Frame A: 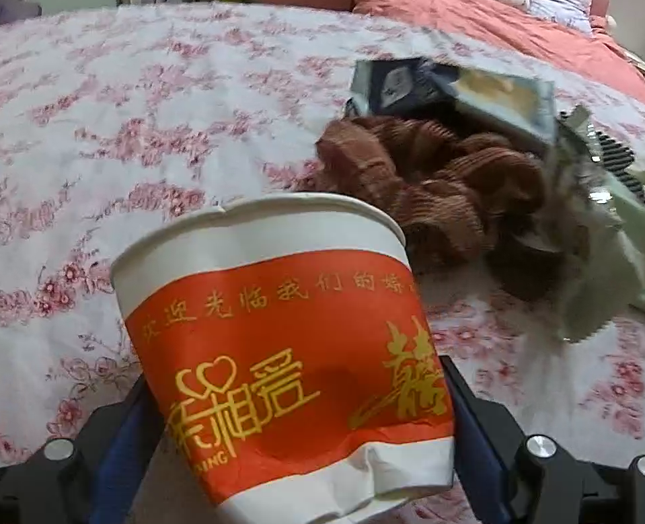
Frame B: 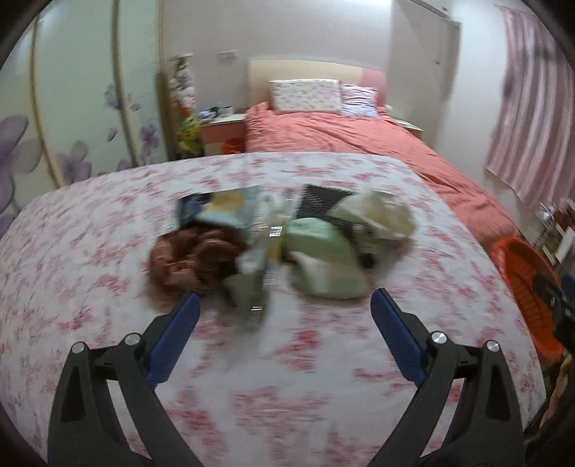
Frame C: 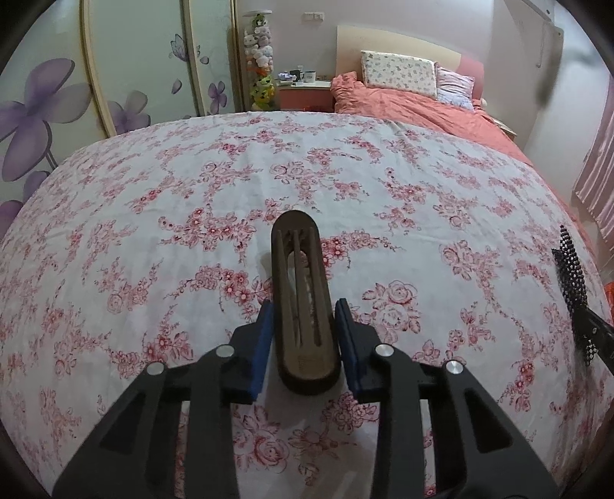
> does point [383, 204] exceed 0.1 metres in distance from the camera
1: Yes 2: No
1
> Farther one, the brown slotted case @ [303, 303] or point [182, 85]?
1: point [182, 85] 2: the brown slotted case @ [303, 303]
1
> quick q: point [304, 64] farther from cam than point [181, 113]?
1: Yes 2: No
1
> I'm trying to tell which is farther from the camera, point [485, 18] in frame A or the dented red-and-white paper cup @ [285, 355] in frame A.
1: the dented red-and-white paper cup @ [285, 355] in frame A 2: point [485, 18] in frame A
2
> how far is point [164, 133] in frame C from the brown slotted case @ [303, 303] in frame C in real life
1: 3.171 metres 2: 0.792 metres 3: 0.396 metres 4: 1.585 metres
3
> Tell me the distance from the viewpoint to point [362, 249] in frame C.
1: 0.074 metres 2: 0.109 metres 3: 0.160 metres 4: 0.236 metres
3
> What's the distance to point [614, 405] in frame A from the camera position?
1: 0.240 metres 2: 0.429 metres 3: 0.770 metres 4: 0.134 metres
4
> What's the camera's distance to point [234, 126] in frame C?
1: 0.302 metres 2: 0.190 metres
1
